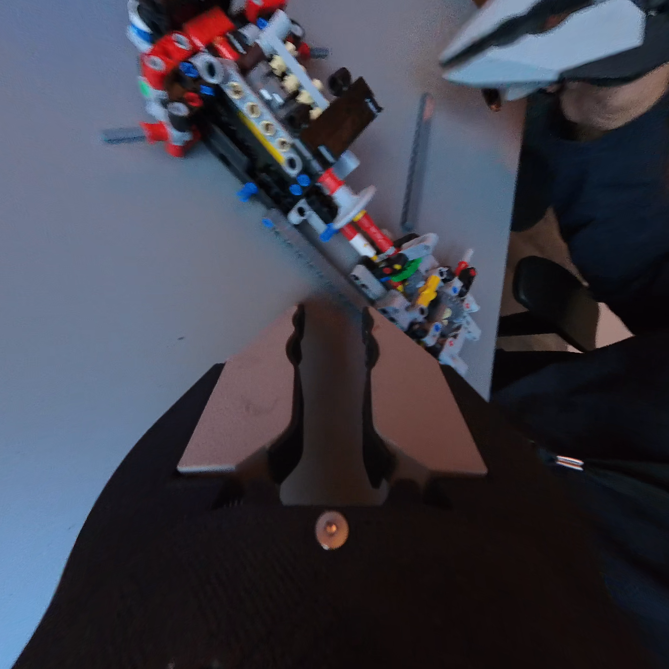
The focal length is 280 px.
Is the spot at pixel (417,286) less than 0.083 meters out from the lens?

no

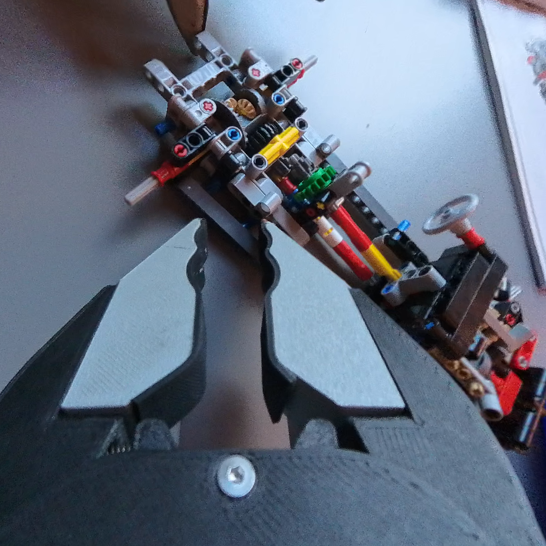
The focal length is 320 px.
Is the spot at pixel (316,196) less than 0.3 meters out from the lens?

yes

